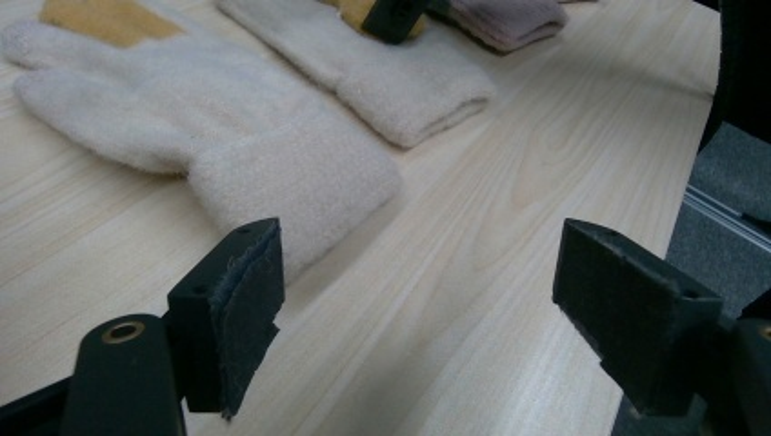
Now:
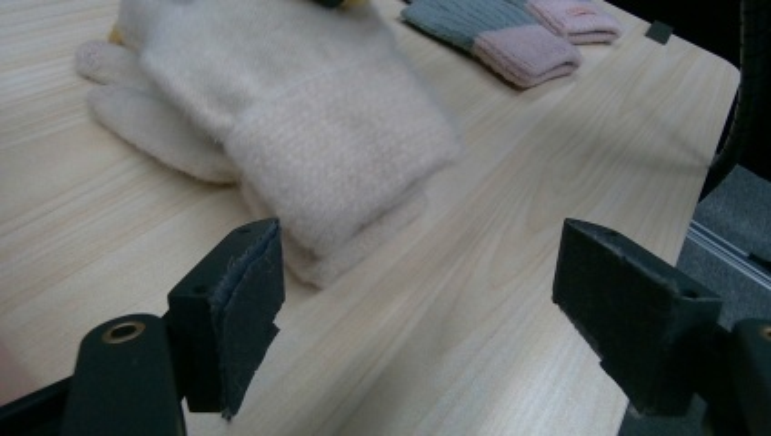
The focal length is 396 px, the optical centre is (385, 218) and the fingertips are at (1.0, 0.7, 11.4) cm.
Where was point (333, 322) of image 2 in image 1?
[302, 319]
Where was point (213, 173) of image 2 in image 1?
[157, 163]
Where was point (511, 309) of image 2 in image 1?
[498, 293]
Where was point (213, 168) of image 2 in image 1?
[155, 157]
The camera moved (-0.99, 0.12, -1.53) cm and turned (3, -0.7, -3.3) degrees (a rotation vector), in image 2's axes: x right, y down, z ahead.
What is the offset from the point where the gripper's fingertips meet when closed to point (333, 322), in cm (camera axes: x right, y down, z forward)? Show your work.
Same point in image 1: (302, 319)
Lens distortion: small
With the camera's turn undone = (302, 319) rotated by (-3, 0.7, 3.3) degrees = (300, 336)
Shift in x = 300 - 333 = -33 px
Pixels from centre = 300 - 385 = -85 px
Depth = (focal length * move right - pixels from centre * move ahead) / shift = (396 * (-0.99) - (-85) * (-1.53)) / (-33) = (-392.04 - 130.05) / (-33) = -522.09 / (-33) = 15.8 cm
Right of the camera = (x - centre x) * depth / focal length = (333 - 385) * 15.8 / 396 = -2.1 cm
Down from the camera = (y - centre y) * depth / focal length = (322 - 218) * 15.8 / 396 = 4.1 cm
Offset = (right, down, depth) - fingertips = (-2.1, 4.1, 15.8) - (1.0, 0.7, 11.4) = (-3.1, 3.4, 4.4) cm
Between the fingers? no
